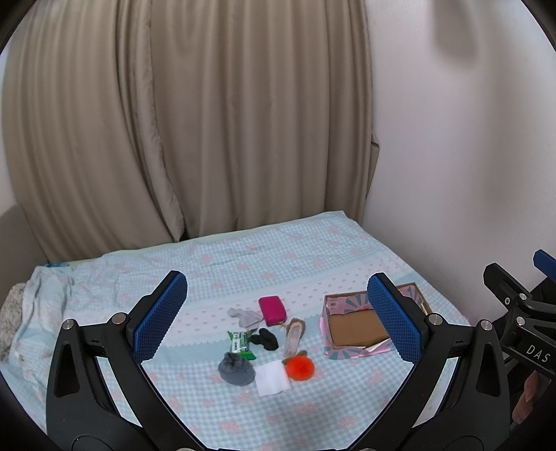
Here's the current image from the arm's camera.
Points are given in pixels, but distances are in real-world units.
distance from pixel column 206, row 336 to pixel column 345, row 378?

About 39.4 cm, straight-line.

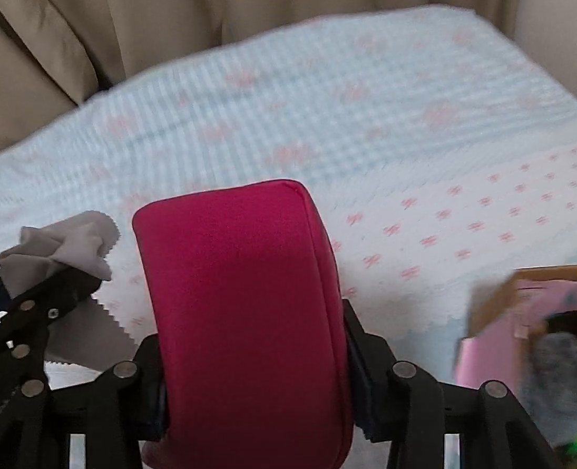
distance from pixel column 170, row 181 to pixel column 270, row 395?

About 34.9 cm, straight-line.

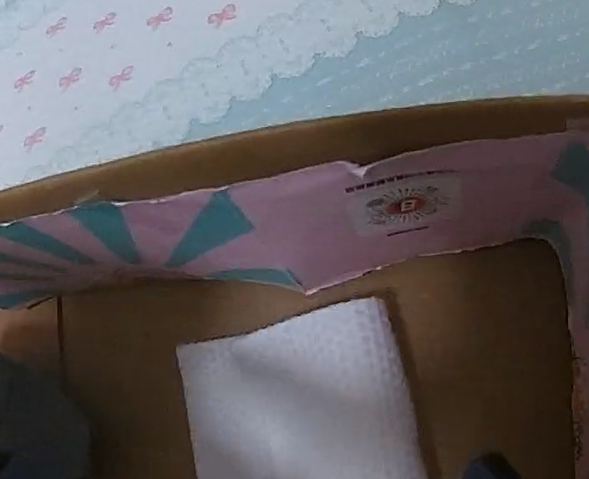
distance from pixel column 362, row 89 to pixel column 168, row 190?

About 11.6 cm, straight-line.

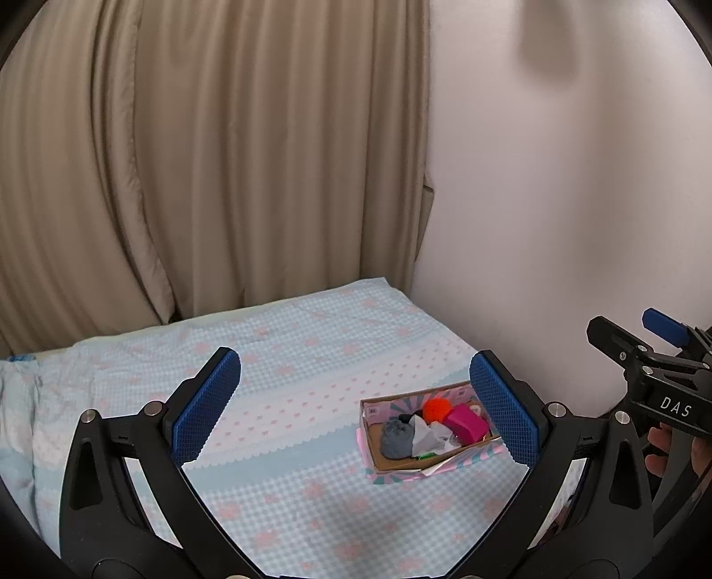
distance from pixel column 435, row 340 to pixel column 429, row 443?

About 39.2 cm, straight-line.

